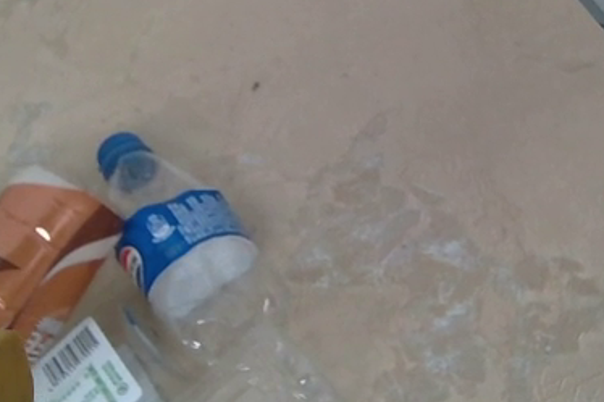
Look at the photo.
Operator: quick one: in the image, would the blue label go down or up to get to the blue cap located at (123,144)?
Robot: up
Operator: To avoid a collision with the blue cap located at (123,144), should the gripper sidestep left or right?
Robot: right
Operator: Would a 40cm advance along the gripper axis move the fingertips beyond the level of the blue cap located at (123,144)? Reply YES or NO.
Robot: YES.
Operator: Which sideways direction, as seen in the image, moves the gripper away from the blue label?
Robot: right
